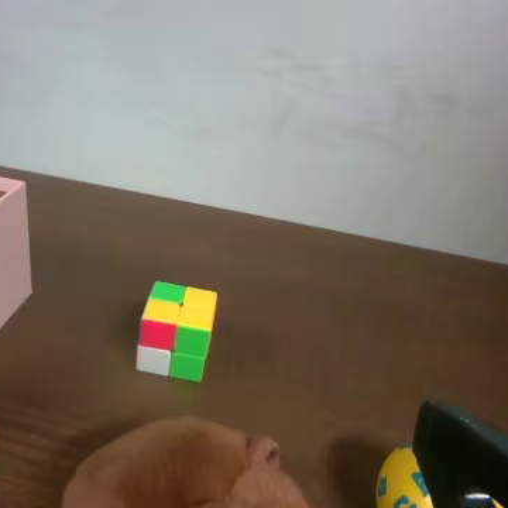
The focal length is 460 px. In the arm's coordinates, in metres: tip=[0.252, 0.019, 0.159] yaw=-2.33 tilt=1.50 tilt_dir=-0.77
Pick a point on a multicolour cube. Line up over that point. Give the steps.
Multicolour cube: pixel (178, 315)
Where the gripper would land: below the picture
Error right in the picture ≈ -0.005 m
Error up in the picture ≈ 0.199 m
Picture right, in the arm's axes = (cos(yaw), sin(yaw)) = (cos(-2.33), sin(-2.33)) = (-0.688, -0.725)
Picture up, in the arm's axes = (-sin(yaw), cos(yaw)) = (0.725, -0.688)
Move = error right * picture right + error up * picture up = -0.005 * (-0.688, -0.725) + 0.199 * (0.725, -0.688) = (0.148, -0.133) m
Goal = tip + move = (0.252, 0.019) + (0.148, -0.133) = (0.400, -0.114) m
Distance to move = sqrt(0.148^2 + (-0.133)^2) = 0.199 m
Lined up before moving (within 0.02 m)? 0.199 >= 0.02, so no
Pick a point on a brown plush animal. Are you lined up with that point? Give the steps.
Brown plush animal: pixel (185, 463)
Where the gripper would land: below the picture
Error right in the picture ≈ 0.005 m
Error up in the picture ≈ 0.073 m
Picture right, in the arm's axes = (cos(yaw), sin(yaw)) = (cos(-2.33), sin(-2.33)) = (-0.688, -0.725)
Picture up, in the arm's axes = (-sin(yaw), cos(yaw)) = (0.725, -0.688)
Move = error right * picture right + error up * picture up = 0.005 * (-0.688, -0.725) + 0.073 * (0.725, -0.688) = (0.049, -0.054) m
Goal = tip + move = (0.252, 0.019) + (0.049, -0.054) = (0.301, -0.035) m
Distance to move = sqrt(0.049^2 + (-0.054)^2) = 0.073 m
Lined up (within 0.02 m)? 0.073 >= 0.02, so no
